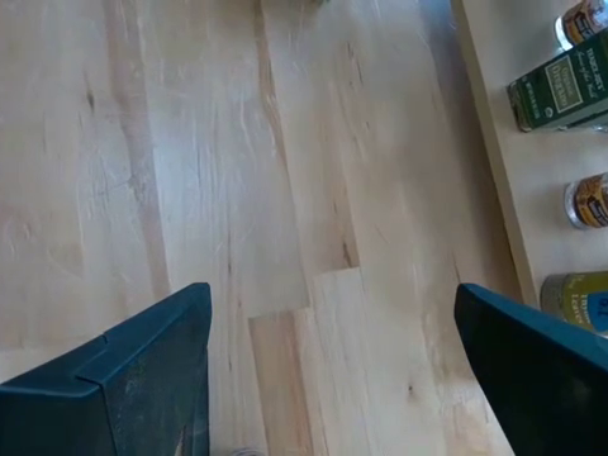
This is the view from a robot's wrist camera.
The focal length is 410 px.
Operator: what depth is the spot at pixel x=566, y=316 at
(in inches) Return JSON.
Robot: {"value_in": 11.1}
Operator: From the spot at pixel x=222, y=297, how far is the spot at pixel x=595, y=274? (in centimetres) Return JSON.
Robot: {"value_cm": 24.6}
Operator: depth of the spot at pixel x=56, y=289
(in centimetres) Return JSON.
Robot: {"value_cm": 21.2}
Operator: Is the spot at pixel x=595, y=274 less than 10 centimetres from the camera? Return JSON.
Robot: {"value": false}
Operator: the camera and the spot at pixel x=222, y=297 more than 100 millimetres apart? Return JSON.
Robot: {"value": true}
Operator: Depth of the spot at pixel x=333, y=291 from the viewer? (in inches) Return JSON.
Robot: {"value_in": 11.0}
